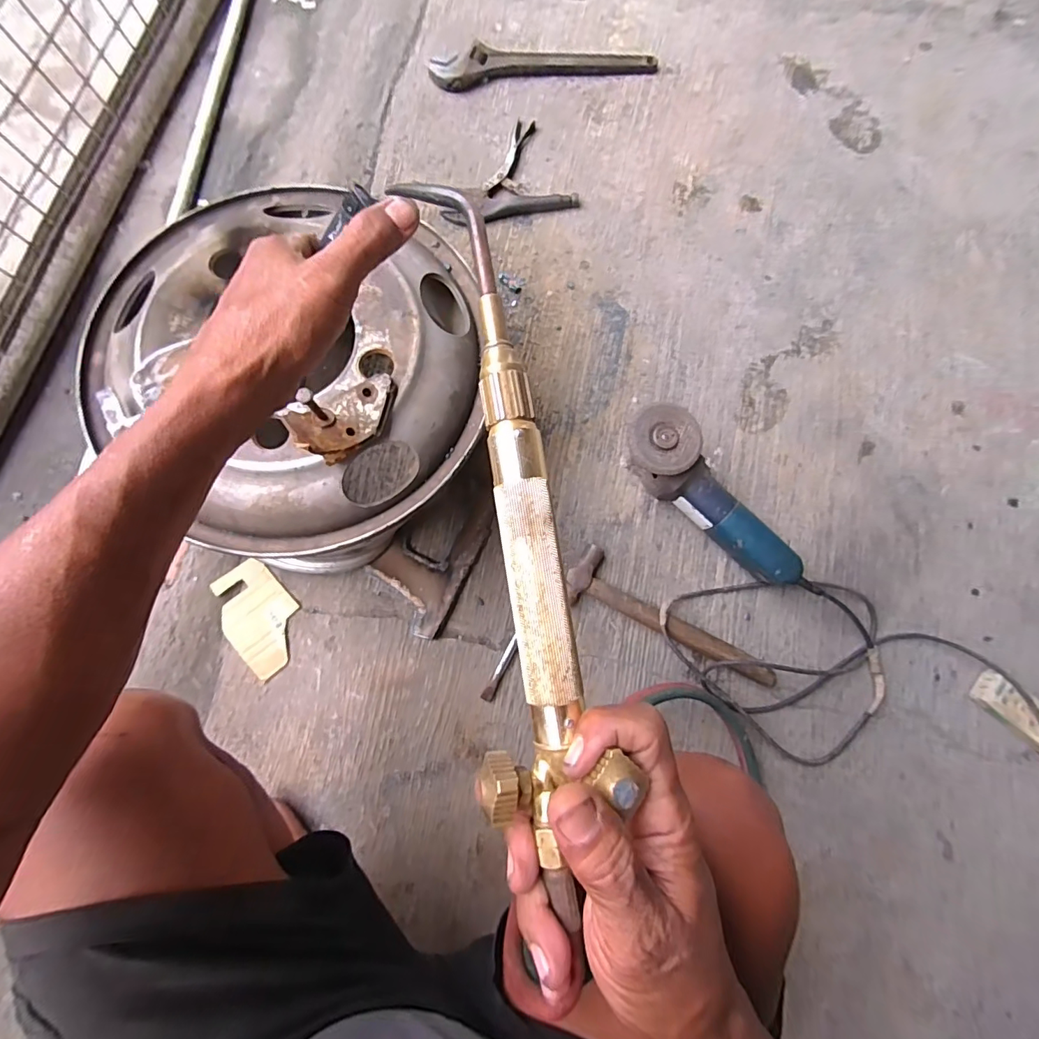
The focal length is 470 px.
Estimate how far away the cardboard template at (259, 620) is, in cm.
62.9
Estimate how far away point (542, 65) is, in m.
0.786
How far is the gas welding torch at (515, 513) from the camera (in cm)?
21.9
